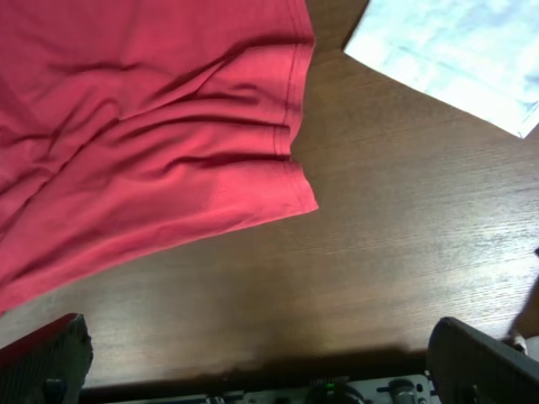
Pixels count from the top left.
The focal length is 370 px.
If the white cloth @ (493,55) were pushed directly away from the centre of the photo, which way would it move in the image, right or left?
=> right
To blur out the part of the white cloth @ (493,55) for privacy, which half of the image can stay sharp, left or right?
=> left
Imagine wiping the image blank with a sideways stroke beginning at the right border. Does the red garment @ (101,112) vanish ahead of the centre point?
=> no
